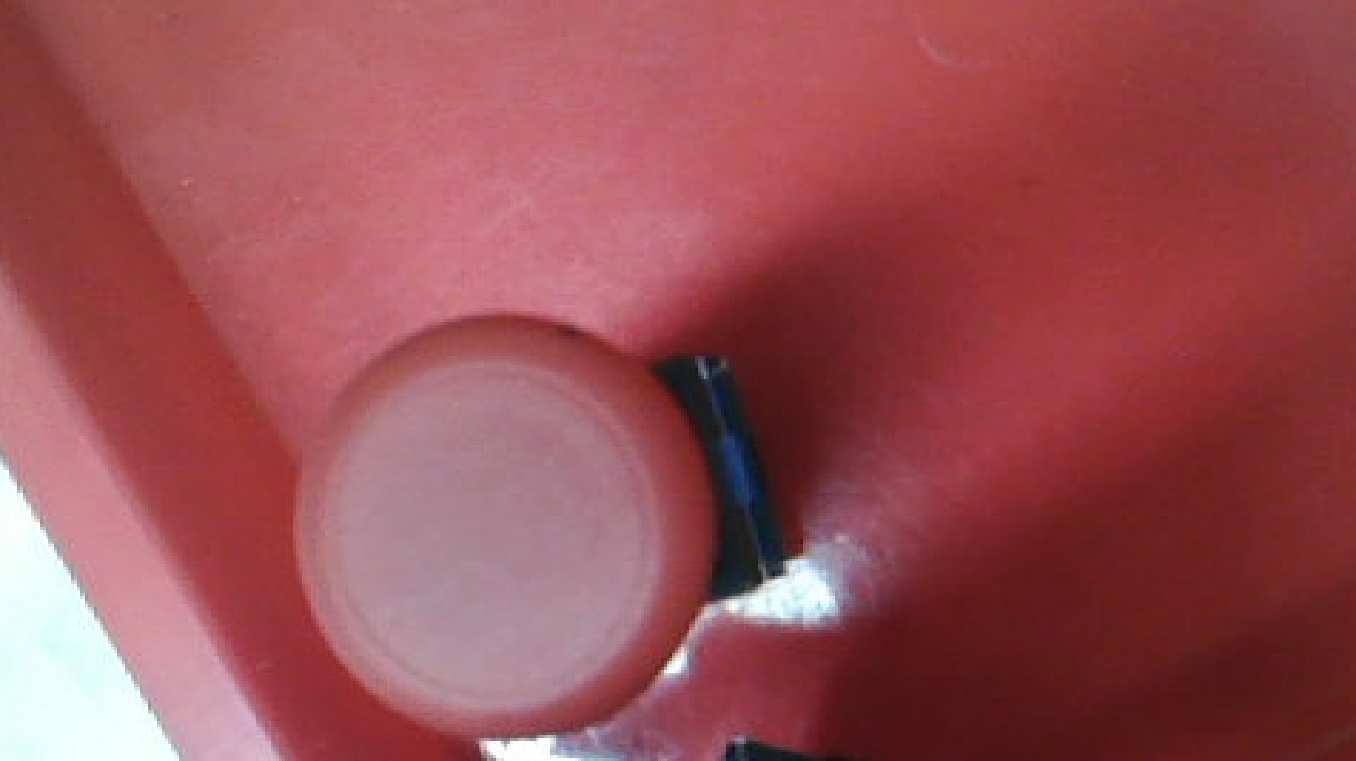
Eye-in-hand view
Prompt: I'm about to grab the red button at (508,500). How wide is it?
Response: 0.038 meters

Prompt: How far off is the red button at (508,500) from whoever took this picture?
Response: 0.123 meters

